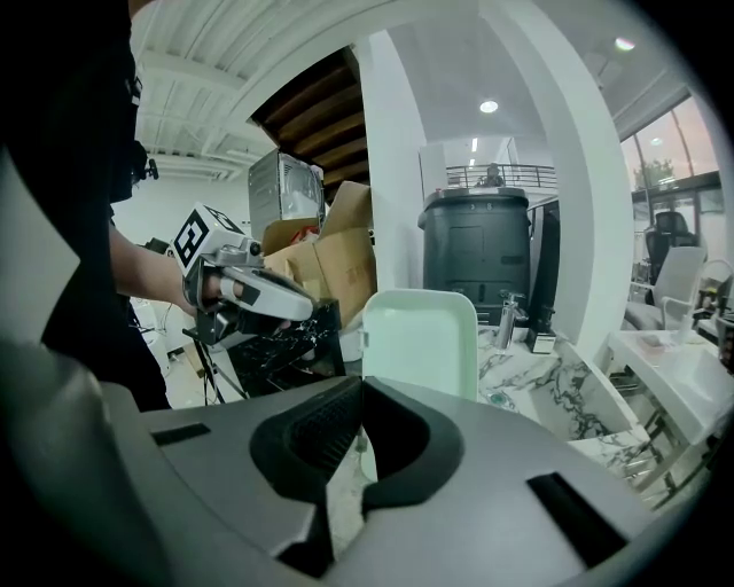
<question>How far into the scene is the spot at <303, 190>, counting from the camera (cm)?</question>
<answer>137.1 cm</answer>
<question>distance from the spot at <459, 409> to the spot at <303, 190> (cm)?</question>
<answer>172.3 cm</answer>
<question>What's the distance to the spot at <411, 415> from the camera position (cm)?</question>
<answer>6.6 cm</answer>
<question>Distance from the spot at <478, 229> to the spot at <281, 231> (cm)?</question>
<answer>106.7 cm</answer>
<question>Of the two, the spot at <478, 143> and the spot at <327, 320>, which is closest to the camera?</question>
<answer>the spot at <327, 320></answer>
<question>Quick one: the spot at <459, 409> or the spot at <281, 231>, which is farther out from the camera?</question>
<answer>the spot at <281, 231></answer>
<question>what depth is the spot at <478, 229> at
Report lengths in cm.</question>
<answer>70.0 cm</answer>
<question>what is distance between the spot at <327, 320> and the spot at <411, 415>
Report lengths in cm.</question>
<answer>70.4 cm</answer>
